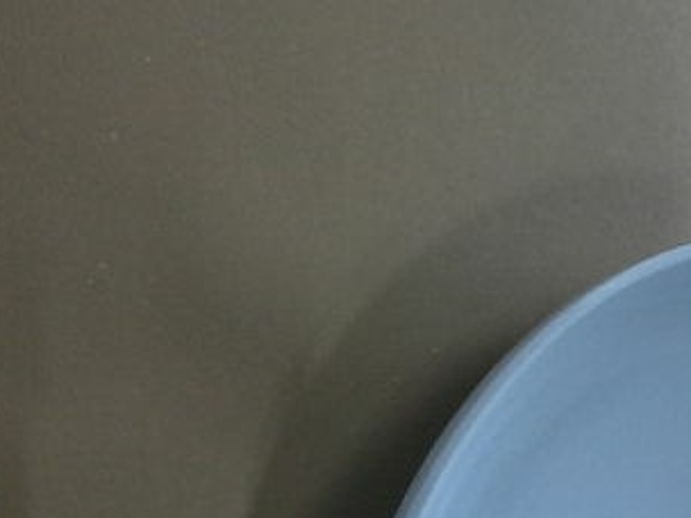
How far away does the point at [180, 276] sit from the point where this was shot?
Seen from the camera, the point at [180, 276] lies at a depth of 202 millimeters.
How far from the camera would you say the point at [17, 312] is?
The point at [17, 312] lies at roughly 191 millimeters from the camera.
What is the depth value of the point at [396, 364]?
The camera's distance to the point at [396, 364] comes out to 220 millimeters.
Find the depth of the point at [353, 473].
The distance from the camera to the point at [353, 473] is 218 millimeters.
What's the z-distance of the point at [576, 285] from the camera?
Relative to the camera, the point at [576, 285] sits at a depth of 238 millimeters.
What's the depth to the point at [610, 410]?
The point at [610, 410] has a depth from the camera of 235 millimeters.
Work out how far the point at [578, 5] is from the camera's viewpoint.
The point at [578, 5] is at a depth of 234 millimeters.
